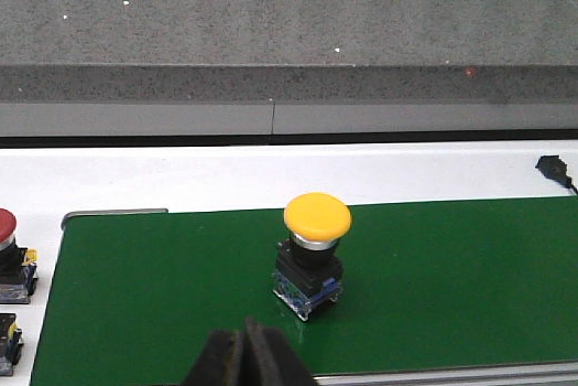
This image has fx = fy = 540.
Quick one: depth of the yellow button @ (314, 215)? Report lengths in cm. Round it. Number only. 30
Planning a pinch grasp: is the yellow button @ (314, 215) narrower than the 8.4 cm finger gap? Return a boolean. true
